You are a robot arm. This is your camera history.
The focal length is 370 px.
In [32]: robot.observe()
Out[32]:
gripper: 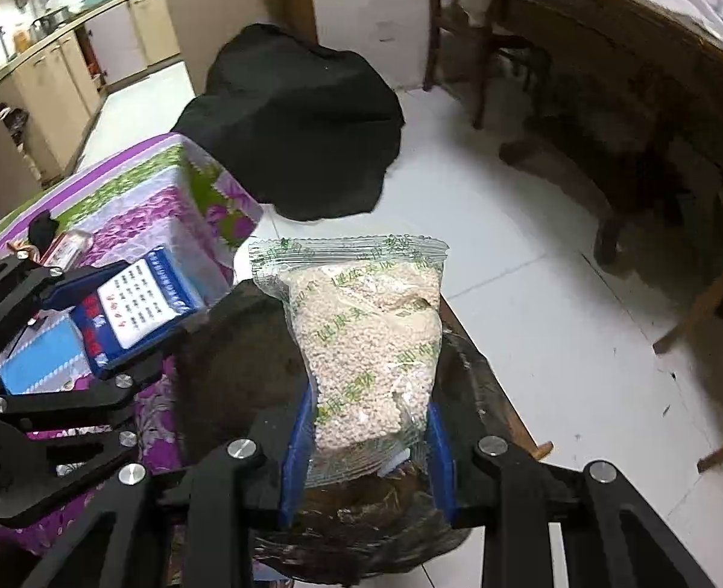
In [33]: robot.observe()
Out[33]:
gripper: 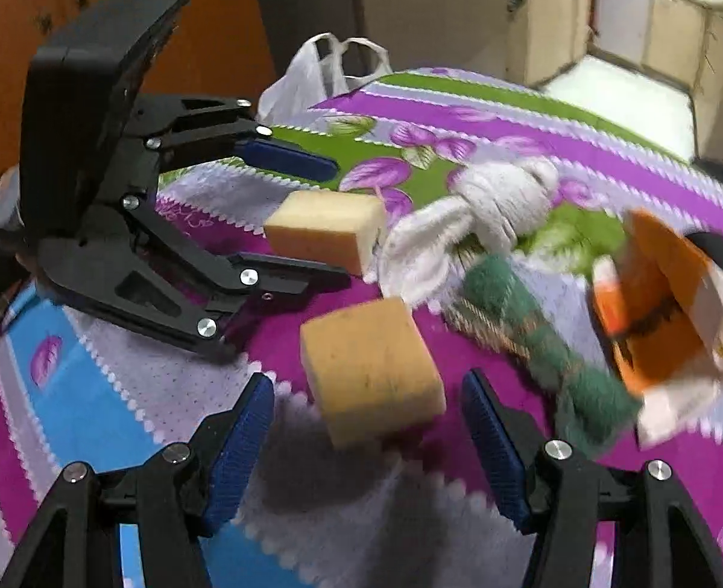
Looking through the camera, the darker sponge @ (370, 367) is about 119 mm away.
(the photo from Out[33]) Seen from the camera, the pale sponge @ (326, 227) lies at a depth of 170 mm.
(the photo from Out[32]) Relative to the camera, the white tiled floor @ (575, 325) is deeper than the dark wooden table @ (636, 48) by 476 mm.
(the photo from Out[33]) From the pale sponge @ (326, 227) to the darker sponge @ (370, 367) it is 77 mm.
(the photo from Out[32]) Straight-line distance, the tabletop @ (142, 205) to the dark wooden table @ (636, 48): 695 mm.
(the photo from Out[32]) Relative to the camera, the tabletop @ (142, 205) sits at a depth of 391 mm.
